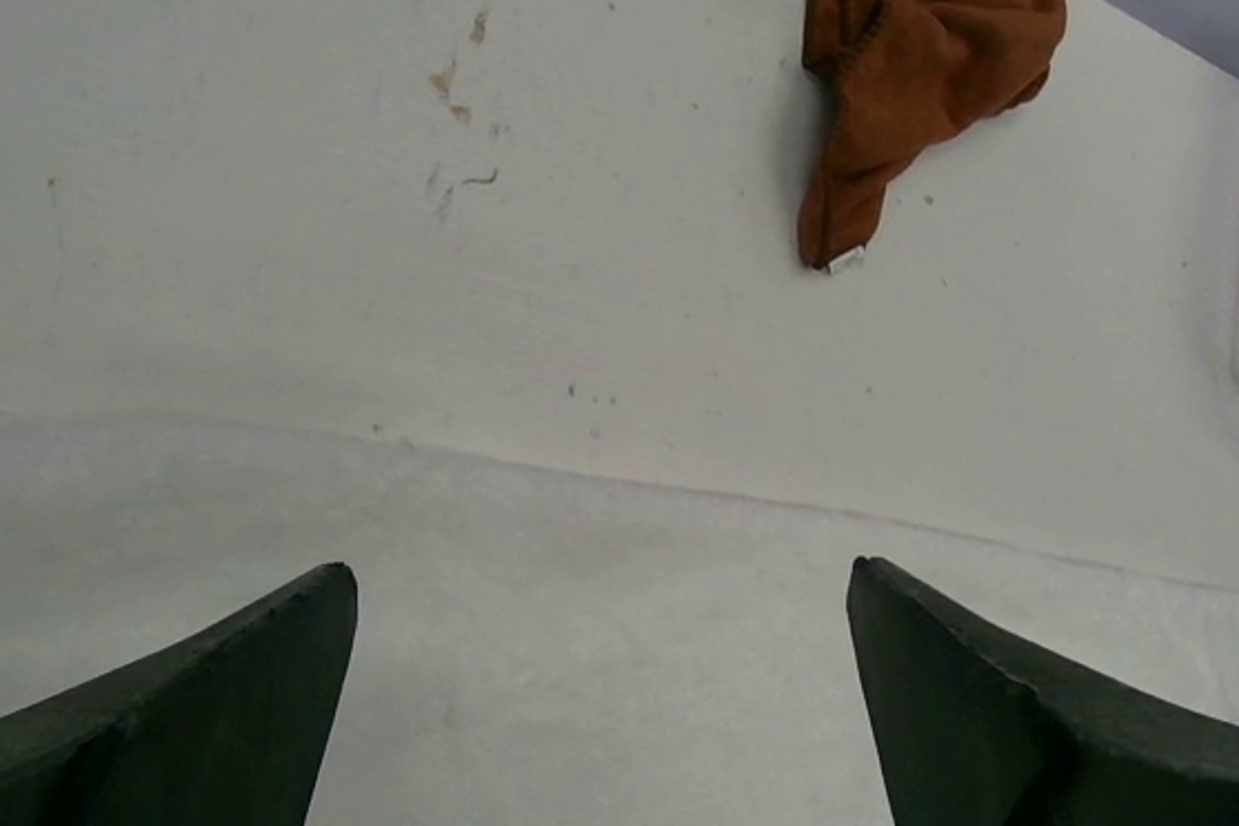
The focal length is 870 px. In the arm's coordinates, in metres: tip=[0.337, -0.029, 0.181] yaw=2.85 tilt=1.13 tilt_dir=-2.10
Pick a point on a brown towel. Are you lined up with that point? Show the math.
Brown towel: pixel (935, 18)
Where the gripper would land if lowered vertically: (390, 599)
Error right in the image: about 0.236 m
Error up in the image: about 0.288 m
Image right, in the arm's axes = (cos(yaw), sin(yaw)) = (cos(2.85), sin(2.85)) = (-0.958, 0.287)
Image up, in the arm's axes = (-sin(yaw), cos(yaw)) = (-0.287, -0.958)
Move = error right * image right + error up * image up = 0.236 * (-0.958, 0.287) + 0.288 * (-0.287, -0.958) = (-0.309, -0.208) m
Goal = tip + move = (0.337, -0.029) + (-0.309, -0.208) = (0.028, -0.237) m
Length of the move = sqrt((-0.309)^2 + (-0.208)^2) = 0.372 m
Lined up (within 0.02 m)? 0.372 >= 0.02, so no
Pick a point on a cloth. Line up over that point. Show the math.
Cloth: pixel (605, 742)
Where the gripper would land if lowered vertically: (390, 599)
Error right in the image: about 0.081 m
Error up in the image: about -0.051 m
Image right, in the arm's axes = (cos(yaw), sin(yaw)) = (cos(2.85), sin(2.85)) = (-0.958, 0.287)
Image up, in the arm's axes = (-sin(yaw), cos(yaw)) = (-0.287, -0.958)
Move = error right * image right + error up * image up = 0.081 * (-0.958, 0.287) + (-0.051) * (-0.287, -0.958) = (-0.063, 0.072) m
Goal = tip + move = (0.337, -0.029) + (-0.063, 0.072) = (0.274, 0.043) m
Length of the move = sqrt((-0.063)^2 + 0.072^2) = 0.096 m
Lined up to begin with (within 0.02 m)? 0.096 >= 0.02, so no
